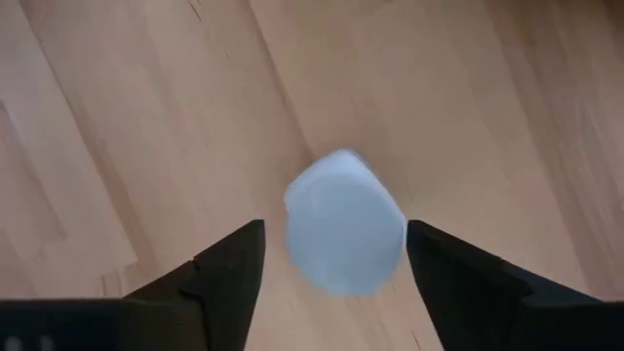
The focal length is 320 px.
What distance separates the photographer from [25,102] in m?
0.215

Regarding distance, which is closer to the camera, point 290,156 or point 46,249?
point 290,156

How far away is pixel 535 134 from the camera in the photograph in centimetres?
16.3

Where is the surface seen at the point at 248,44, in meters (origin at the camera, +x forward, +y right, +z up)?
(0.184, -0.035, 0.077)

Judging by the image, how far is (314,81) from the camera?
0.180m

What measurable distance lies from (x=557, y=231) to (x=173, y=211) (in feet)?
0.736

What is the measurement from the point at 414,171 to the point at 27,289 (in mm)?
289

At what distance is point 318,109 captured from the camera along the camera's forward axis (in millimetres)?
181

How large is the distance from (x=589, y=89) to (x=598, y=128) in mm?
20

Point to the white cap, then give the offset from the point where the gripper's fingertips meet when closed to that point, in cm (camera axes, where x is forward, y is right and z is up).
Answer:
(343, 234), offset (-0.8, 0.1, 0.0)

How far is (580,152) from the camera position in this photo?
16.1cm

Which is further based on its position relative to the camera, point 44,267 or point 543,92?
point 44,267

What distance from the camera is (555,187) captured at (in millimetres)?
165

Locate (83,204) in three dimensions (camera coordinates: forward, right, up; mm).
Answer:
(217, -156, -19)

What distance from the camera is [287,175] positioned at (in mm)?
189

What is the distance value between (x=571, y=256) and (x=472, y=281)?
144 millimetres

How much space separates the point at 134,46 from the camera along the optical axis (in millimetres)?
196

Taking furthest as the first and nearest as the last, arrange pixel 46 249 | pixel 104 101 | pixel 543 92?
pixel 46 249 → pixel 104 101 → pixel 543 92
